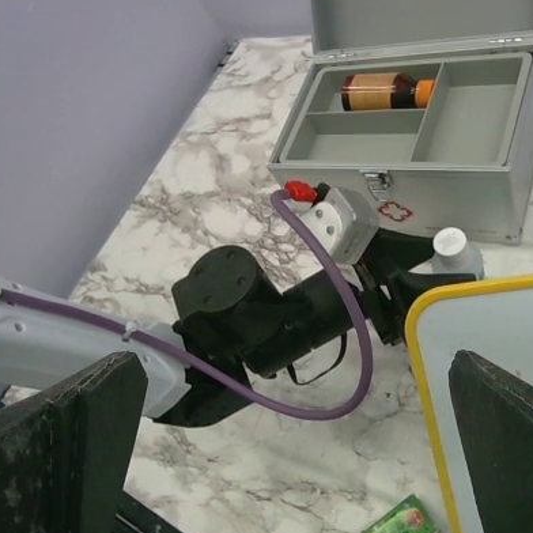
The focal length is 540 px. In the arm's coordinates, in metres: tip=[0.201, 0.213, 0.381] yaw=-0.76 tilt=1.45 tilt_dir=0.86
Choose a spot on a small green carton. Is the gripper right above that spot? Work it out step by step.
Small green carton: at (405, 526)
Spot straight below the gripper: (454, 517)
Offset right in the image ≈ -0.056 m
Offset up in the image ≈ 0.013 m
Image right, in the arm's axes = (cos(yaw), sin(yaw)) = (cos(-0.76), sin(-0.76)) = (0.725, -0.689)
Image up, in the arm's axes = (-sin(yaw), cos(yaw)) = (0.689, 0.725)
Move = offset right · image right + offset up · image up = -0.056 · (0.725, -0.689) + 0.013 · (0.689, 0.725) = (-0.032, 0.048) m
Goal = tip + move = (0.201, 0.213) + (-0.032, 0.048) = (0.169, 0.261) m
Distance to move = √((-0.032)² + 0.048²) = 0.058 m
Lined up (within 0.02 m)? 0.058 ≥ 0.02, so no
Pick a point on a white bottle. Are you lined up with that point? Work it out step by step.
White bottle: at (456, 254)
Spot straight below the gripper: (454, 517)
Offset right in the image ≈ 0.029 m
Offset up in the image ≈ 0.211 m
Image right, in the arm's axes = (cos(yaw), sin(yaw)) = (cos(-0.76), sin(-0.76)) = (0.725, -0.689)
Image up, in the arm's axes = (-sin(yaw), cos(yaw)) = (0.689, 0.725)
Move = offset right · image right + offset up · image up = 0.029 · (0.725, -0.689) + 0.211 · (0.689, 0.725) = (0.166, 0.133) m
Goal = tip + move = (0.201, 0.213) + (0.166, 0.133) = (0.367, 0.346) m
Distance to move = √(0.166² + 0.133²) = 0.213 m
Lined up (within 0.02 m)? 0.213 ≥ 0.02, so no
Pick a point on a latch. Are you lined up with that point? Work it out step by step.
Latch: at (378, 180)
Spot straight below the gripper: (454, 517)
Offset right in the image ≈ -0.028 m
Offset up in the image ≈ 0.306 m
Image right, in the arm's axes = (cos(yaw), sin(yaw)) = (cos(-0.76), sin(-0.76)) = (0.725, -0.689)
Image up, in the arm's axes = (-sin(yaw), cos(yaw)) = (0.689, 0.725)
Move = offset right · image right + offset up · image up = -0.028 · (0.725, -0.689) + 0.306 · (0.689, 0.725) = (0.191, 0.241) m
Goal = tip + move = (0.201, 0.213) + (0.191, 0.241) = (0.392, 0.454) m
Distance to move = √(0.191² + 0.241²) = 0.308 m
Lined up (within 0.02 m)? 0.308 ≥ 0.02, so no
